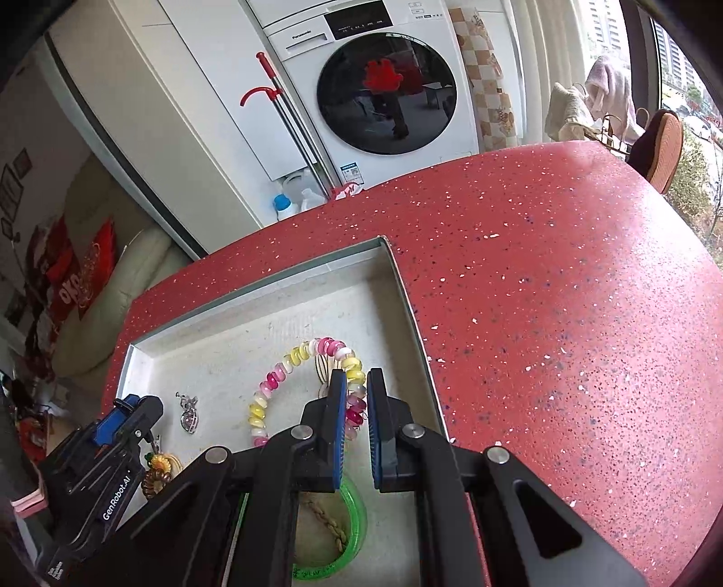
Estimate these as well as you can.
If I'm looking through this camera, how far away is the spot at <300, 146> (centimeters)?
Maybe 75.4 centimeters.

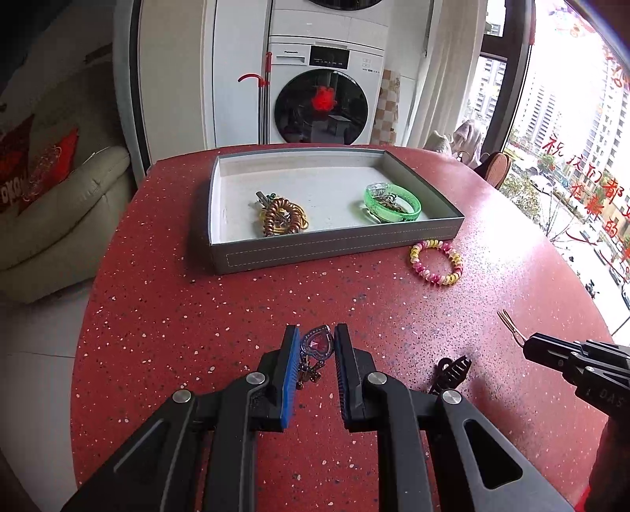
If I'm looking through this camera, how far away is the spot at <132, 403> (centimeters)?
Maybe 12.1 centimeters.

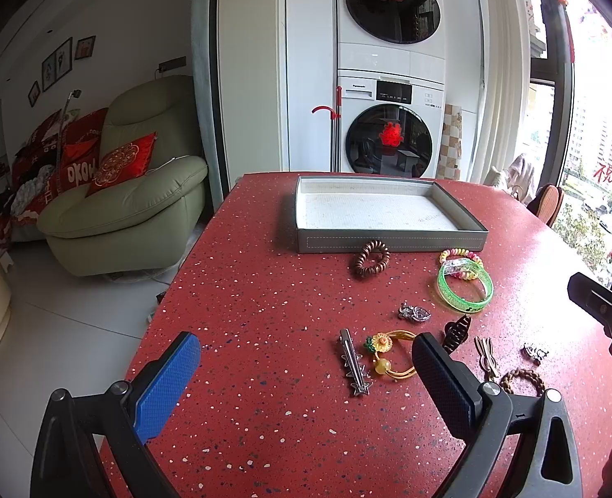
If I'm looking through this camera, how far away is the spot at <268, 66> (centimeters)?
Maybe 85.0 centimeters.

